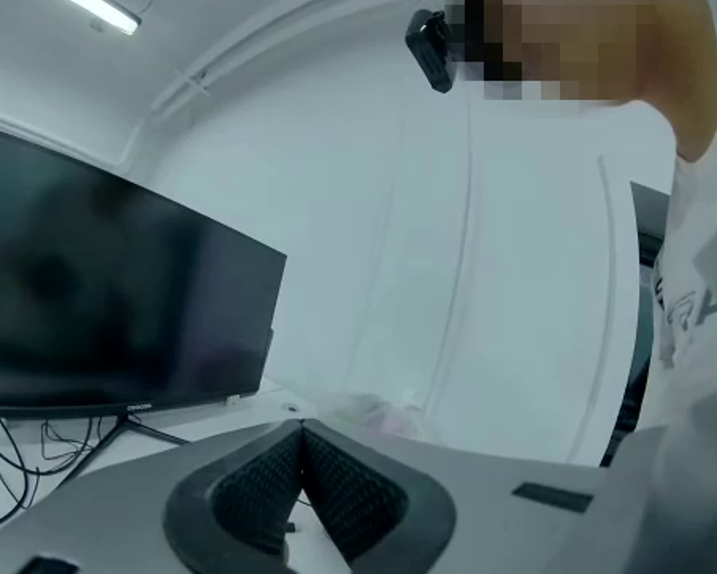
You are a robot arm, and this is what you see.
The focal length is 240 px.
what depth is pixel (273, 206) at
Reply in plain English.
The depth of pixel (273, 206) is 120.1 cm.

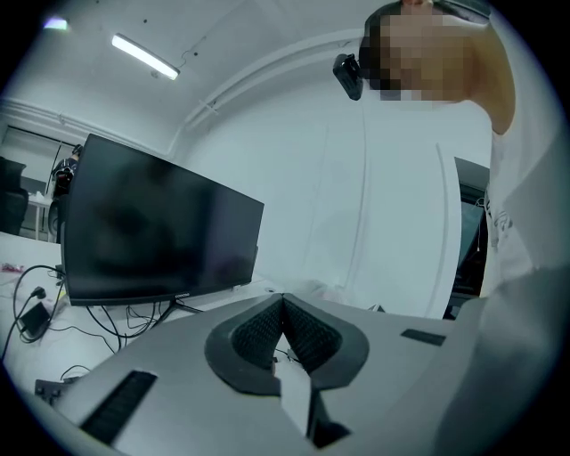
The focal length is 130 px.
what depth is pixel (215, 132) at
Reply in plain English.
The depth of pixel (215, 132) is 197.6 cm.

